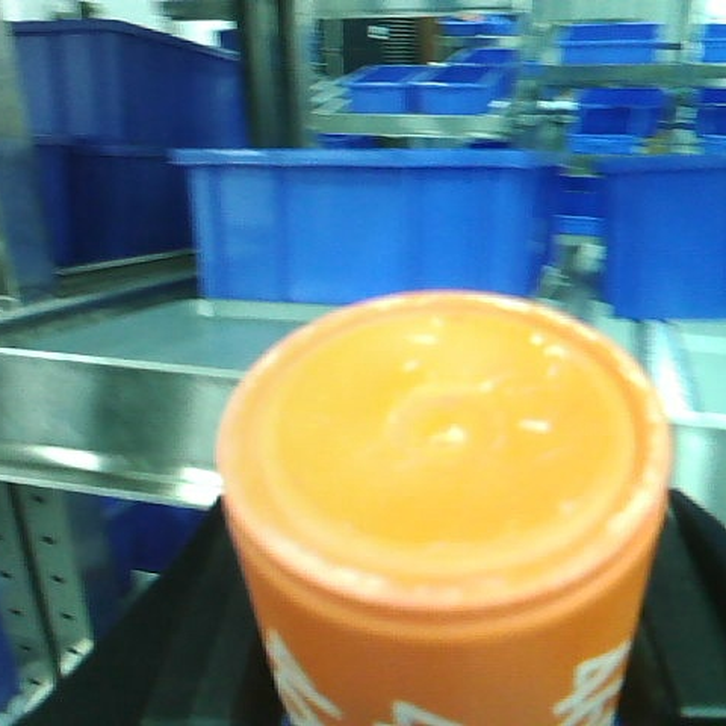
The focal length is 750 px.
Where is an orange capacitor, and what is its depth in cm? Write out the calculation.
Position in the image: (442, 456)
Opposite edges: (224, 508), (666, 508)
Span in pixels = 666 - 224 = 442 px
Actual span ≈ 4.5 cm
Distance from the camera = focal length × actual span / span in pixels = 750 × 4.5 / 442 = 7.6 cm
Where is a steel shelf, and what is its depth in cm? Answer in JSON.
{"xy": [93, 400], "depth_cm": 51.1}
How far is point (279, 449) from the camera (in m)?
0.08
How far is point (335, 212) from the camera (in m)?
0.72
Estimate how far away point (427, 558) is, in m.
0.07
